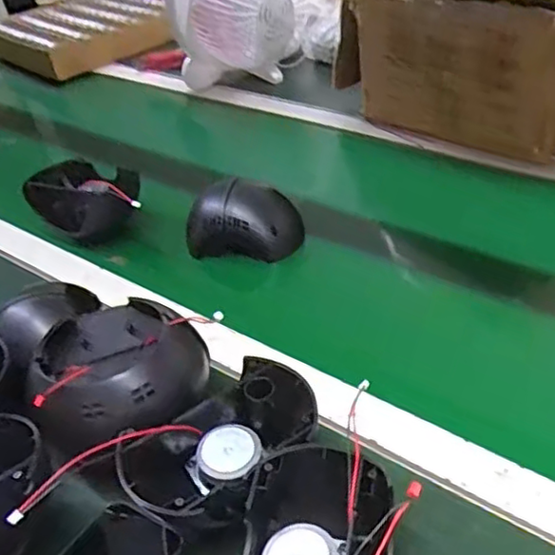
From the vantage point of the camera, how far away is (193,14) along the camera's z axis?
3.539ft

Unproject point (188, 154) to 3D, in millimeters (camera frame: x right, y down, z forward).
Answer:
(-194, -271, 1515)

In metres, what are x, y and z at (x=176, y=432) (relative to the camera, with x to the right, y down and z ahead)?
(-0.071, 0.110, 0.460)

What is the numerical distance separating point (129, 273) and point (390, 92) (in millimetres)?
433

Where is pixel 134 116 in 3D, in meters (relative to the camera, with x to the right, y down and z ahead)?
(-0.296, -0.335, 1.448)

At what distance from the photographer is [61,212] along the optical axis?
813 mm

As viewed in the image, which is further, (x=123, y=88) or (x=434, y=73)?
(x=123, y=88)

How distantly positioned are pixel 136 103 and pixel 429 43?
30.36 inches

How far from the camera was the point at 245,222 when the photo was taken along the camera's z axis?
691 millimetres

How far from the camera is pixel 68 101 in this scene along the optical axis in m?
1.356

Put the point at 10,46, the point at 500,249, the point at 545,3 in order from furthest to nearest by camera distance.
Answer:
the point at 10,46, the point at 500,249, the point at 545,3

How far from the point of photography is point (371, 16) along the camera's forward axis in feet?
2.875

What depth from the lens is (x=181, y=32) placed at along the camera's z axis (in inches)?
43.20

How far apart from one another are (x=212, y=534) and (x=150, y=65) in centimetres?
103.6

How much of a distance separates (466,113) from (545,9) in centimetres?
18.0

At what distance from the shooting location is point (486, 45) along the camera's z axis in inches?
30.72

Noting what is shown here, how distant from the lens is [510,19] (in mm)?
741

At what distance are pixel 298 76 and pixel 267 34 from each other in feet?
0.511

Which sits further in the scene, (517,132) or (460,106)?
(460,106)

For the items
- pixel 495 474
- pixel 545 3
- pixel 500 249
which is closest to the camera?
pixel 495 474

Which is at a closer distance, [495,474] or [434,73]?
[495,474]

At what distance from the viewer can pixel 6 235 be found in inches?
47.58

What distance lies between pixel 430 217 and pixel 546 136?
28.7 centimetres
